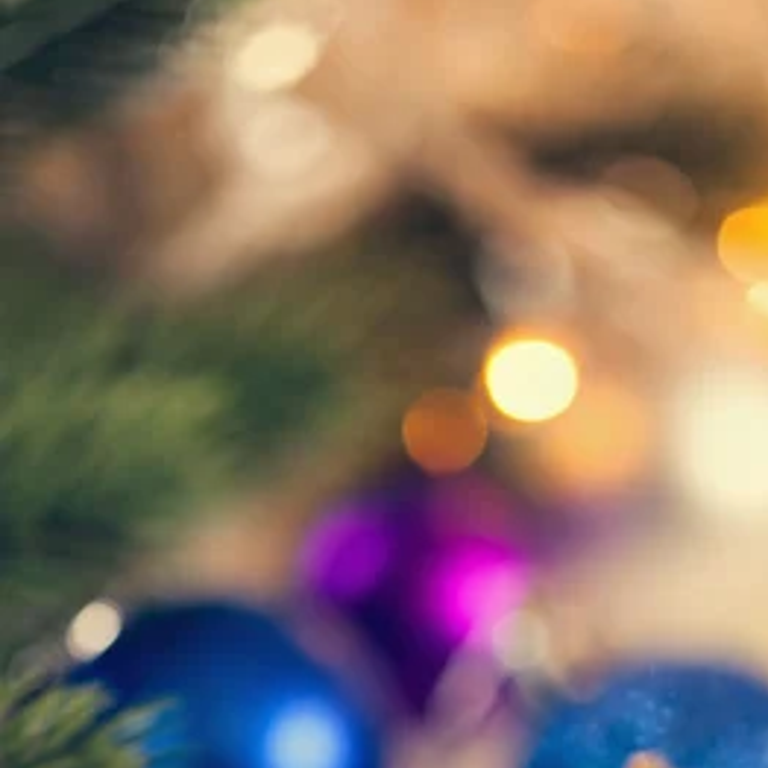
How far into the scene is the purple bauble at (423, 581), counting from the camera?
0.590 m
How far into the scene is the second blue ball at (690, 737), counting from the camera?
0.470 m
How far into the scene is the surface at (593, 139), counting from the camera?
0.620 m
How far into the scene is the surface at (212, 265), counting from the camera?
0.582 m
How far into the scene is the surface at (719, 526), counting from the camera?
0.682 m
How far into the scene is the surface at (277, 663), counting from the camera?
0.482 m
